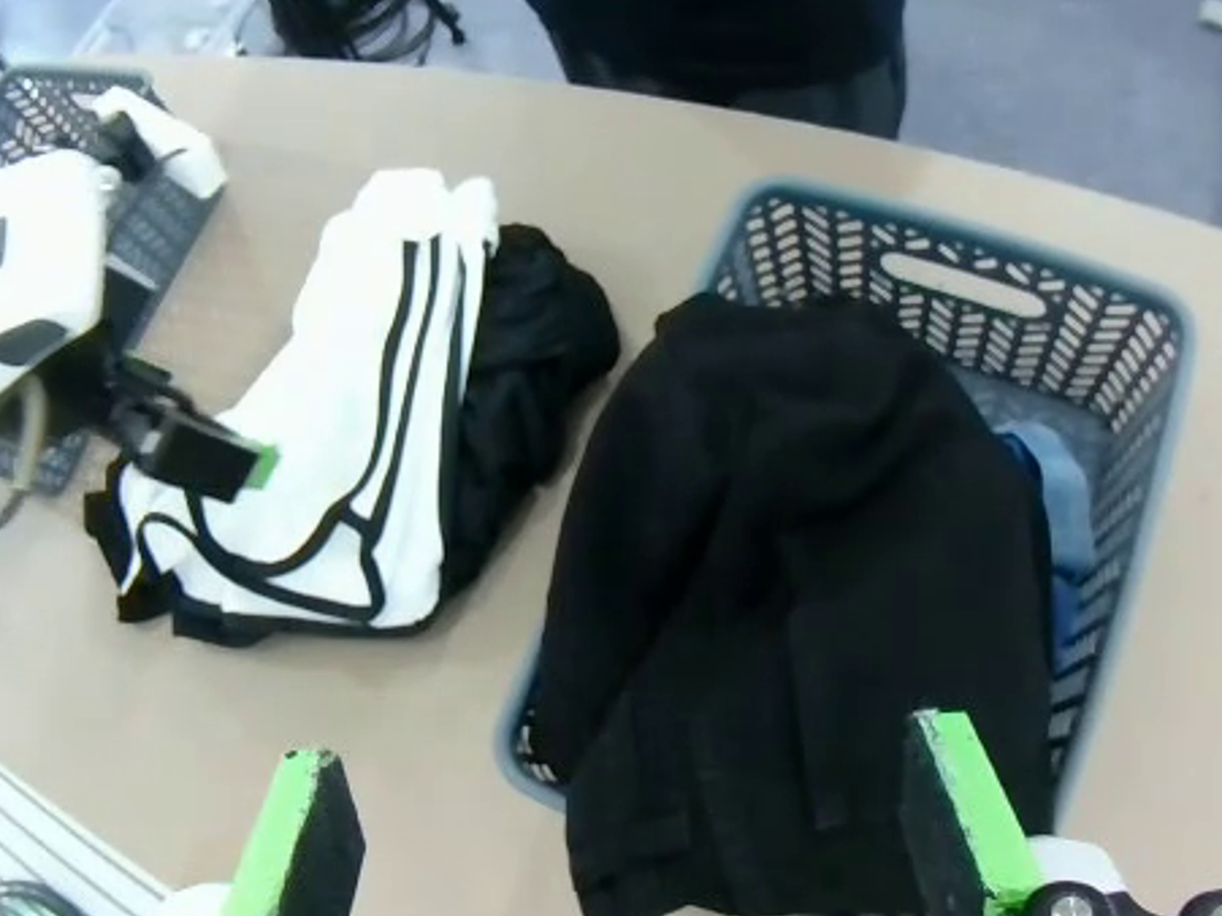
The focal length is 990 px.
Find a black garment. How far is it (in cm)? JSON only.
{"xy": [803, 554], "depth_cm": 34.5}
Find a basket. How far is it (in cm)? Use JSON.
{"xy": [1068, 345], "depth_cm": 46.6}
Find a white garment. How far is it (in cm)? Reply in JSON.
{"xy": [353, 399], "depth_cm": 53.3}
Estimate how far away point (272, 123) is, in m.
0.699
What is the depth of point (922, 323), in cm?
51.1
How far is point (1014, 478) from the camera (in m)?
0.347
